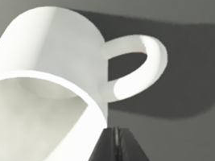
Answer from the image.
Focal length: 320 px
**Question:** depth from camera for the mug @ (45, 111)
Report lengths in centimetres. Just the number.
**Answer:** 22

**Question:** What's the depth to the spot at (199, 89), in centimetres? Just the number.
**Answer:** 24

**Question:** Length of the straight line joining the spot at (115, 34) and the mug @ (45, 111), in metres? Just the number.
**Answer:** 0.07

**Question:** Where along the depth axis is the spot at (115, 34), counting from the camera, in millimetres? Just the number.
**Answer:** 212

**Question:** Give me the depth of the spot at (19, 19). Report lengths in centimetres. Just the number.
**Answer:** 20

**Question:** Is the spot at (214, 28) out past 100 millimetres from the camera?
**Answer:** yes

